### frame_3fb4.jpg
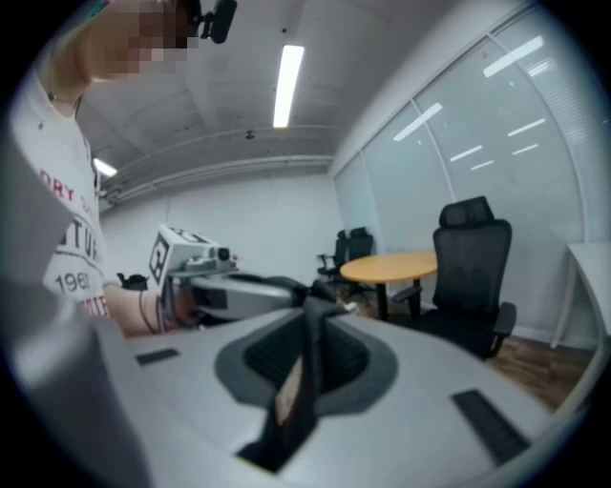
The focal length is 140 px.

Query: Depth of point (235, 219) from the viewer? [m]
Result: 2.67
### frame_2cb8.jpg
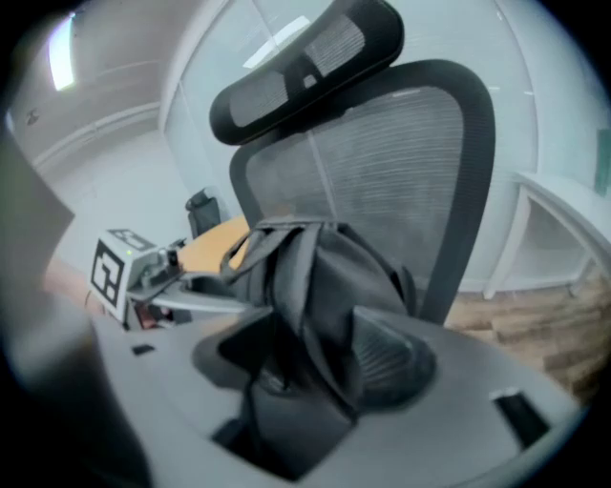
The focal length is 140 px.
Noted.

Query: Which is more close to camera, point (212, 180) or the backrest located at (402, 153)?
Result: backrest located at (402, 153)
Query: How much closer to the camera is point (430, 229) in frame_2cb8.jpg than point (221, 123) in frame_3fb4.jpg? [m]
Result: 1.91
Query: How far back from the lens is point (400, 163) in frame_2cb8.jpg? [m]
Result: 0.17
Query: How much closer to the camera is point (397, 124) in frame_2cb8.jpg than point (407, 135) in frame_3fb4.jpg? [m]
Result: 1.03
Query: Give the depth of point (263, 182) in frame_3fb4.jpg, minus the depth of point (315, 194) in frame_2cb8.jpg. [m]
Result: 2.55
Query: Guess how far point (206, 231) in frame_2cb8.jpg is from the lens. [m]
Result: 1.50
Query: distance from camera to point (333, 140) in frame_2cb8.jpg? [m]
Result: 0.20
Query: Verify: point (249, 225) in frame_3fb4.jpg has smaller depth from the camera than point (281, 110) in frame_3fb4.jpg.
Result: No
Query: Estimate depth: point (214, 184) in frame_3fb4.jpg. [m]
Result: 2.60
